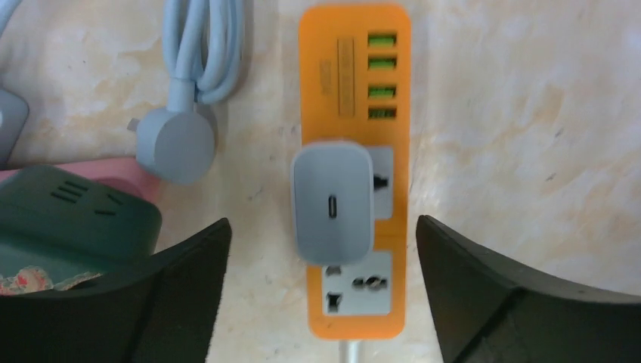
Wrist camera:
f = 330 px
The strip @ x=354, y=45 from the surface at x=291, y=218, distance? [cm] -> 9.6 centimeters
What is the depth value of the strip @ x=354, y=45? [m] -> 0.141 meters
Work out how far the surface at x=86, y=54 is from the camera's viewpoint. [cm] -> 17.0 centimeters
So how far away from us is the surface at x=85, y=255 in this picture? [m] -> 0.101 meters
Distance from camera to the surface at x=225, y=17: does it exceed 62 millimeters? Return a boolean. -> true
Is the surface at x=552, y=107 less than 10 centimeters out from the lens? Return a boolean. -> false
